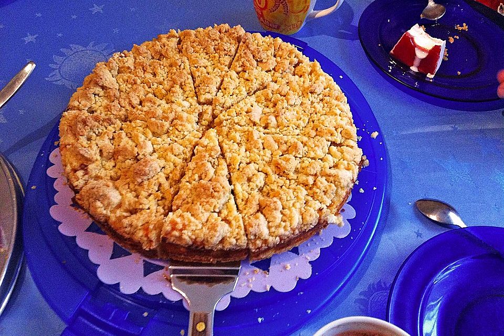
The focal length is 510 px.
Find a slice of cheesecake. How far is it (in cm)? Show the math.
Pixel: (419, 51)
Edge pixels: (398, 40), (440, 62)
Apparent span = √((440 - 398)² + (62 - 40)²) = 47 px
Real span ≈ 4.7 cm
Depth = focal length · real span / apparent span = 510 · 4.7 / 47 = 51.0 cm
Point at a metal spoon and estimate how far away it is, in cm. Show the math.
Pixel: (439, 212)
Edge pixels: (415, 201), (466, 226)
Apparent span = √((466 - 415)² + (226 - 201)²) = 57 px
Real span ≈ 4.9 cm
Depth = focal length · real span / apparent span = 510 · 4.9 / 57 = 43.8 cm
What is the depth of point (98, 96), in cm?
43.5
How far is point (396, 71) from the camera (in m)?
0.514
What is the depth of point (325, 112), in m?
0.438
